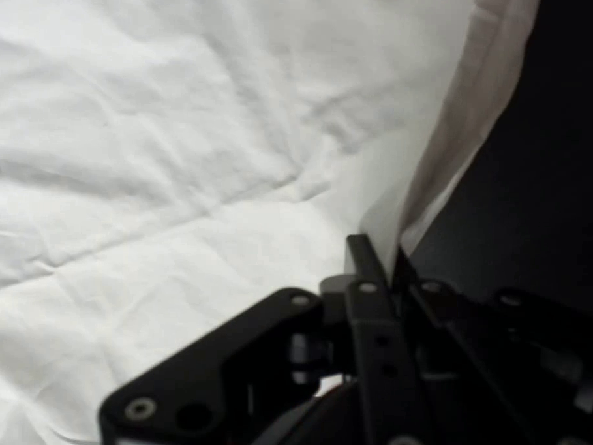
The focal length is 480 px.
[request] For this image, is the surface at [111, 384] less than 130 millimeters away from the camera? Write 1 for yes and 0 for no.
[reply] 0
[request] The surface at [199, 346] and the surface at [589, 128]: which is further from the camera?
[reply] The surface at [589, 128]
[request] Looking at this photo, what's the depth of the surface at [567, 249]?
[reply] 266 millimeters
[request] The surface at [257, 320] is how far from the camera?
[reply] 113 millimeters
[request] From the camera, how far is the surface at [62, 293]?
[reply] 301 millimeters
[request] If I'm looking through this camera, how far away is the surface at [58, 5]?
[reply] 244 millimeters
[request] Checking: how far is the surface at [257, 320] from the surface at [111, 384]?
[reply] 254 millimeters
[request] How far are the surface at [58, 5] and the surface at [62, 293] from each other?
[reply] 170 millimeters
